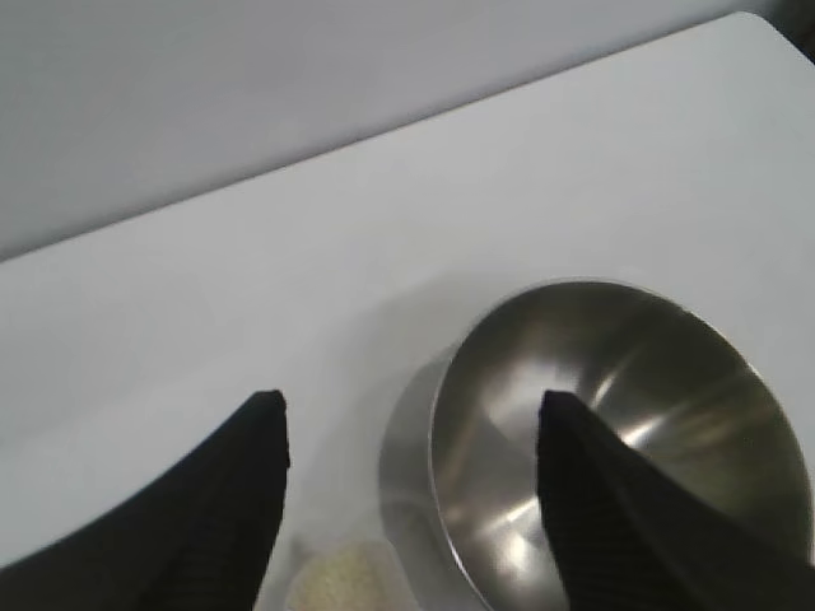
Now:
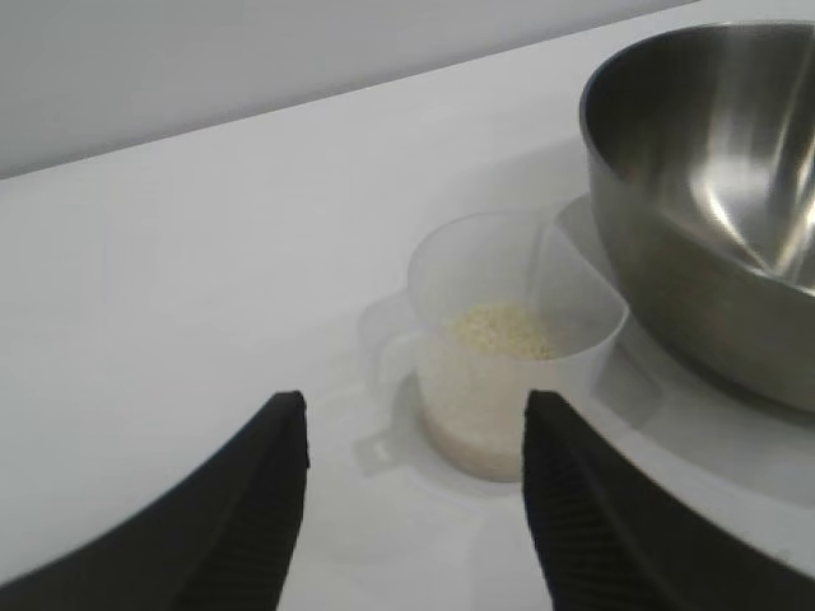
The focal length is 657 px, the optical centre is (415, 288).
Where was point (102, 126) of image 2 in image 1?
out of view
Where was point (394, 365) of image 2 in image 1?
hidden
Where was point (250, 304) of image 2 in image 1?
hidden
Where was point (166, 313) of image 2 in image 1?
[22, 536]
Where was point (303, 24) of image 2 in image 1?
[138, 141]
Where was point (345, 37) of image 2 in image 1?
[184, 141]
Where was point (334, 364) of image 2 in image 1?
hidden
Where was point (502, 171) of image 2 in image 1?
[337, 325]
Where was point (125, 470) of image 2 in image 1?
out of view
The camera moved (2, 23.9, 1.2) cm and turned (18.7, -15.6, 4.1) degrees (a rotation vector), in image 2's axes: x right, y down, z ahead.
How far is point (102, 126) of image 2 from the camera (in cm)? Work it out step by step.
Match in image 1: out of view, so can't triangulate
Depth: about 42.5 cm
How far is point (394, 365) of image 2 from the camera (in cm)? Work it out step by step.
Match in image 1: hidden, so can't triangulate
Depth: about 28.5 cm
